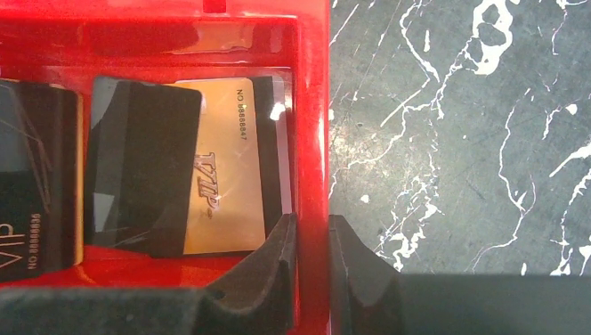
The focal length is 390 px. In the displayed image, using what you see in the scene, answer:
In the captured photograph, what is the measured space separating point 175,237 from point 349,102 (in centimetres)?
11.2

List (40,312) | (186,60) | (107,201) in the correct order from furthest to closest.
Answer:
(107,201), (186,60), (40,312)

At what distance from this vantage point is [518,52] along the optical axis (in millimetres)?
201

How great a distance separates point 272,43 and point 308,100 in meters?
0.04

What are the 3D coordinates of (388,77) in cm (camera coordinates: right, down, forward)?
(4.9, -4.7, 20.1)

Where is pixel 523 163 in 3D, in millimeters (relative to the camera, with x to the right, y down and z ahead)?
(127, -2, 206)

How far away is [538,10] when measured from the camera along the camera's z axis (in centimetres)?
20.0

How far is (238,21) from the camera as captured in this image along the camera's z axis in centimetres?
11.9

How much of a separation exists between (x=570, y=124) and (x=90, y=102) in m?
0.25

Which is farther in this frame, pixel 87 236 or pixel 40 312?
pixel 87 236

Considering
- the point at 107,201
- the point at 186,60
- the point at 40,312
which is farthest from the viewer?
the point at 107,201

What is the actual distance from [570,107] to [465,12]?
0.262 feet

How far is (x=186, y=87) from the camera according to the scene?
0.619 feet

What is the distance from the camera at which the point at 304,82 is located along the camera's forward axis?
0.12m

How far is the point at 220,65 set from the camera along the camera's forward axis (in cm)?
18.5

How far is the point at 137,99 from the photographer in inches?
7.47

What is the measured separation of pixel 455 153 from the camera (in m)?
0.20

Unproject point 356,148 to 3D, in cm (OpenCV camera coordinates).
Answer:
(3.3, -1.0, 20.4)

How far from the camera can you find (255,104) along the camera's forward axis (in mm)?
190

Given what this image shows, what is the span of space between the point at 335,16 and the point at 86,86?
0.13 meters

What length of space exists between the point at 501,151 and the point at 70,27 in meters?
0.20

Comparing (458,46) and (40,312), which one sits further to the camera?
(458,46)

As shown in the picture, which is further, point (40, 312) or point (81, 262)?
point (81, 262)
